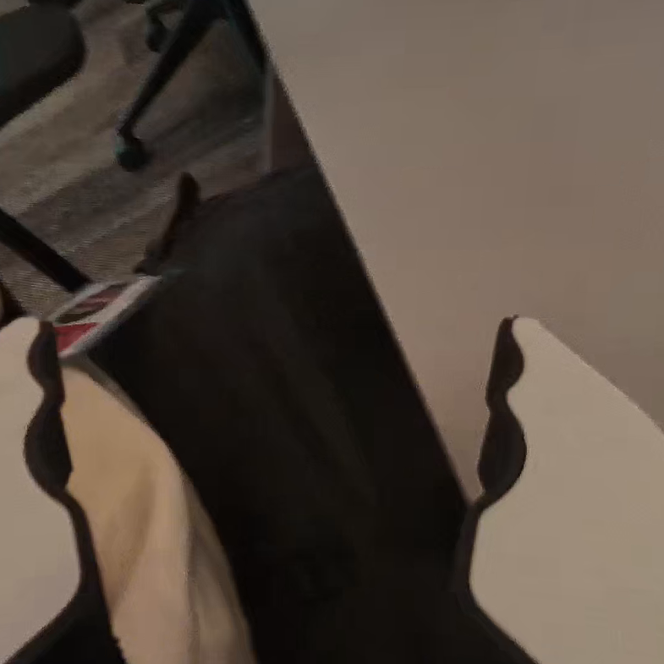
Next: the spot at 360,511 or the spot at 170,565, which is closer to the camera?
spot at 170,565
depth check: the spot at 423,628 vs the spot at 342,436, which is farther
spot at 342,436
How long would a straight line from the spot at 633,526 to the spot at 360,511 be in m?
0.201
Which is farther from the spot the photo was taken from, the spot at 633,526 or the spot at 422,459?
spot at 422,459
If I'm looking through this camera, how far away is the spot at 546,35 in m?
0.266
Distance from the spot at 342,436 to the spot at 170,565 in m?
0.098
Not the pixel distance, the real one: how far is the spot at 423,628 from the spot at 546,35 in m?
0.222
